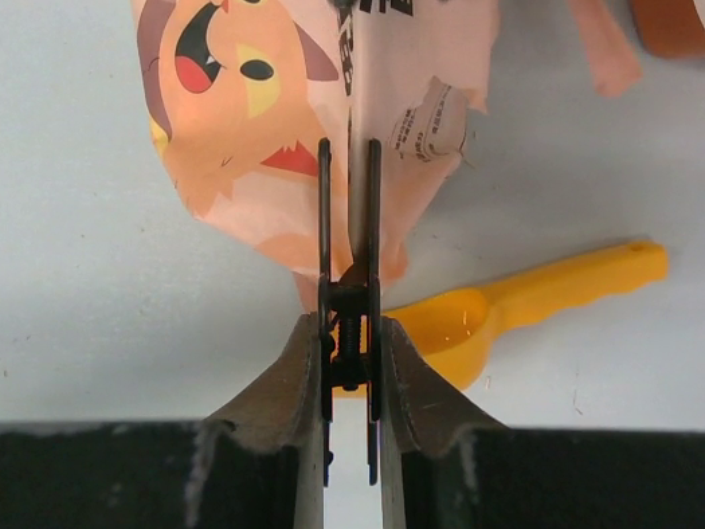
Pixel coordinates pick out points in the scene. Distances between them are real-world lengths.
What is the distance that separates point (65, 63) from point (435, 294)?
240 millimetres

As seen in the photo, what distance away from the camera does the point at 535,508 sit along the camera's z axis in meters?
0.031

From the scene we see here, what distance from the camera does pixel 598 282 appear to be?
286 millimetres

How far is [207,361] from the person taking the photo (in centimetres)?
30.3

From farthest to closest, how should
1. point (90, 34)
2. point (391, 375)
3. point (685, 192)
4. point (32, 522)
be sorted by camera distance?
point (685, 192) → point (90, 34) → point (391, 375) → point (32, 522)

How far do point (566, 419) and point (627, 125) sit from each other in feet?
0.591

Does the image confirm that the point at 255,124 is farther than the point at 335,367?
Yes

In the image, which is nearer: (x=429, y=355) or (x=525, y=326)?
(x=429, y=355)

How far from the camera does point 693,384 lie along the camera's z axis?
12.68 inches

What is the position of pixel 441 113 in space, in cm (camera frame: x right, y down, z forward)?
(3.3, -5.5, 19.3)

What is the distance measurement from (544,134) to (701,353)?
170 mm

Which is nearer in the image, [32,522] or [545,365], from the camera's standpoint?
[32,522]

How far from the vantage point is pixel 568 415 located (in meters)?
0.319

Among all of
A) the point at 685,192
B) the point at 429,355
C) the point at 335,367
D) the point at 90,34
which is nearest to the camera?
the point at 335,367

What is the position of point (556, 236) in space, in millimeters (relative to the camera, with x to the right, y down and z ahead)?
(121, -16, 308)

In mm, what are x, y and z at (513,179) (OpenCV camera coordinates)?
(93, -49, 303)

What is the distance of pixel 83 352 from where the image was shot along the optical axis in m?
0.298

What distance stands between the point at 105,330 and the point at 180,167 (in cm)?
14.0

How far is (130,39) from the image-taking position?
0.929 feet

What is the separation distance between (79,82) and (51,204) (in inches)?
2.69

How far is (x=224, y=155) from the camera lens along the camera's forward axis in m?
0.194

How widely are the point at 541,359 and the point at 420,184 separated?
6.68 inches

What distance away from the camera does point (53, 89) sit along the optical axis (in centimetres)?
28.4
